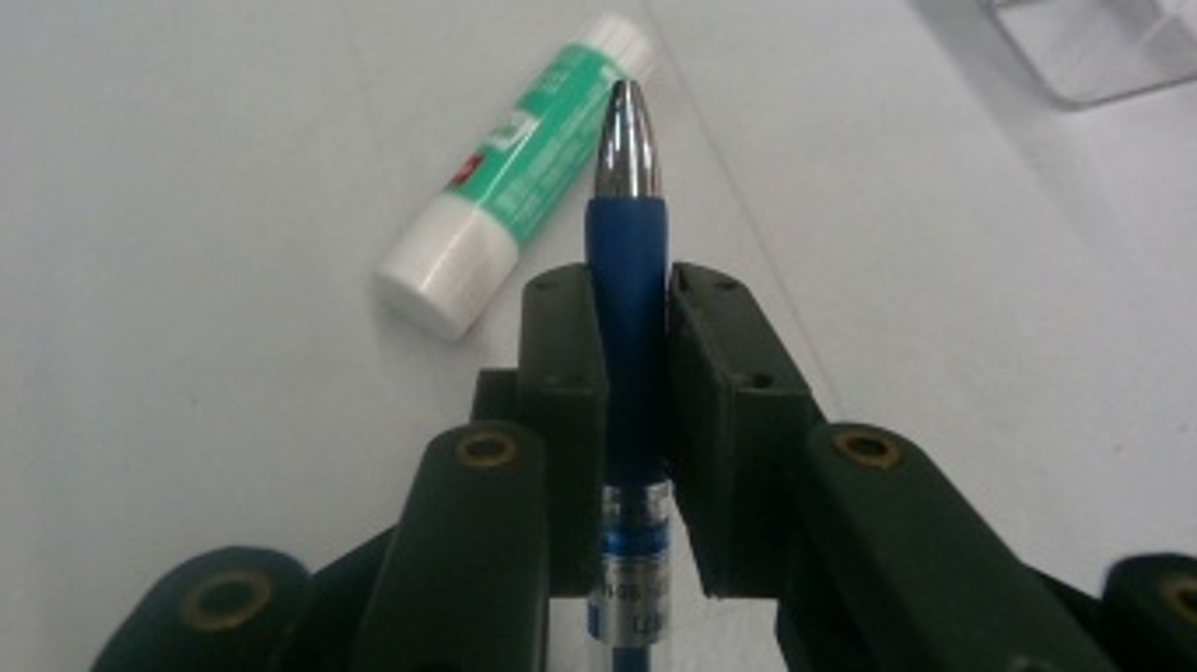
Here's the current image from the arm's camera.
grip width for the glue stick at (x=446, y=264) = 2.2cm
